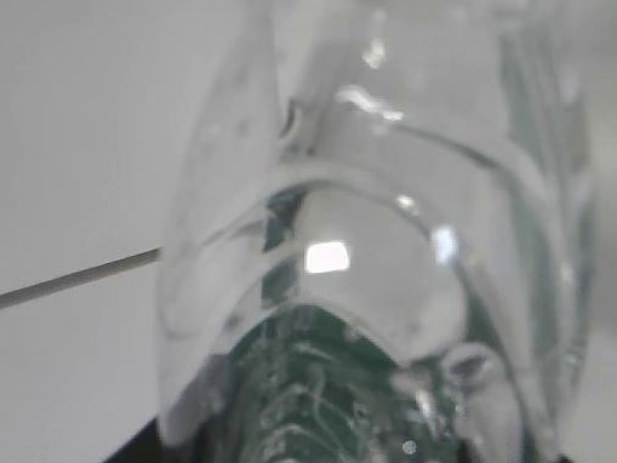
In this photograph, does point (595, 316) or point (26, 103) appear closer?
point (595, 316)

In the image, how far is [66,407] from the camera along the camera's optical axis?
34.7 cm

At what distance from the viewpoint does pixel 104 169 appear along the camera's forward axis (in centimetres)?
33.9

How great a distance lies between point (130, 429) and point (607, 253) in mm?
289

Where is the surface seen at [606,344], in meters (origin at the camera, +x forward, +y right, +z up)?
(0.250, 0.126, -0.048)

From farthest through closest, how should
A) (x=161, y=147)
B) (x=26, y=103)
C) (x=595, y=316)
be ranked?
1. (x=161, y=147)
2. (x=26, y=103)
3. (x=595, y=316)

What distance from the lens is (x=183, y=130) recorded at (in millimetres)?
364

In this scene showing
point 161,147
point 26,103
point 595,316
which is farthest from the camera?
point 161,147

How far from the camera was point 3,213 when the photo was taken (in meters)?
0.311

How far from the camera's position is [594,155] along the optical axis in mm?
231

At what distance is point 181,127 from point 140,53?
0.047 metres

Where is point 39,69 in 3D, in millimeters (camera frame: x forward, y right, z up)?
(314, -138, 83)

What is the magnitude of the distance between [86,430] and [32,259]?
108 mm

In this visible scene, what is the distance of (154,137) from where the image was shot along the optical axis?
0.354 metres

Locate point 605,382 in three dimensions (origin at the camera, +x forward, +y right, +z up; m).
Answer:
(0.255, 0.128, -0.065)

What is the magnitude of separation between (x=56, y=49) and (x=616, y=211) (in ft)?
0.917

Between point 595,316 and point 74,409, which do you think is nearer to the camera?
point 595,316

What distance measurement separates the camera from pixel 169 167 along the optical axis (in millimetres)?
361

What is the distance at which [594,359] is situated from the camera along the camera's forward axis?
0.257 metres

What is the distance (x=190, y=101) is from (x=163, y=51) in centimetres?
3.2

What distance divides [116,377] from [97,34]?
0.196 metres

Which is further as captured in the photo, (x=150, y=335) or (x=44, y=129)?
(x=150, y=335)

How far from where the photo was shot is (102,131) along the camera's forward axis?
336mm
